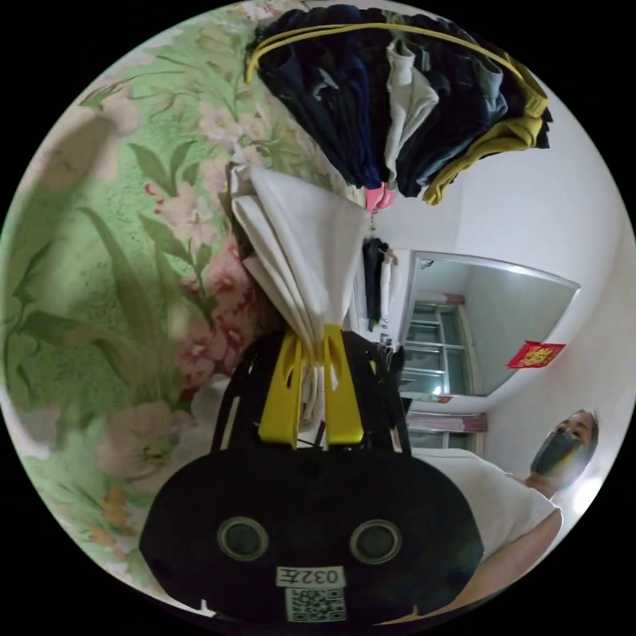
less depth (pixel (183, 217) vs pixel (393, 212)): Pixel (183, 217).
less depth (pixel (260, 302) vs pixel (376, 257)): Pixel (260, 302).
less depth (pixel (240, 177) vs pixel (385, 249)): Pixel (240, 177).
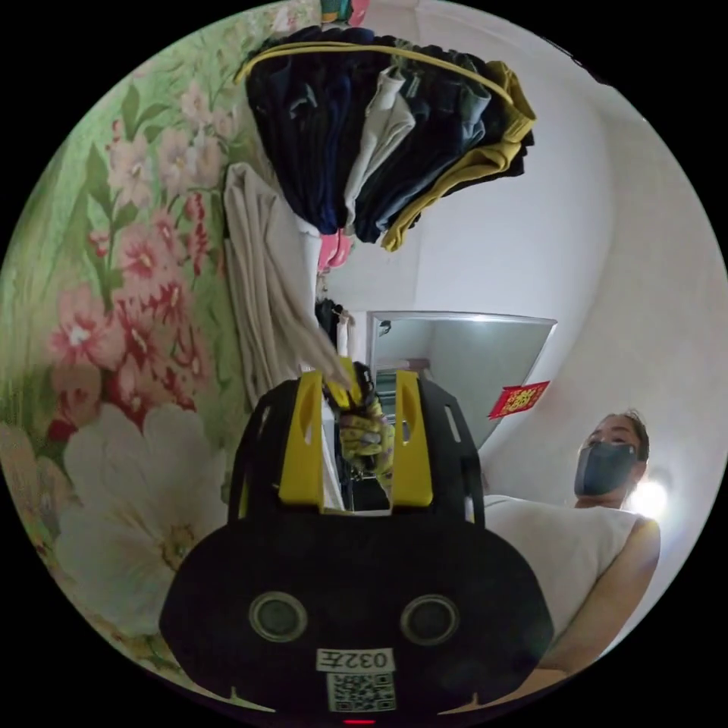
less depth (pixel (324, 529) vs pixel (389, 296)): Pixel (324, 529).
less depth (pixel (541, 442) vs pixel (376, 221)): Pixel (376, 221).
less depth (pixel (416, 289) vs pixel (273, 350)): Pixel (273, 350).
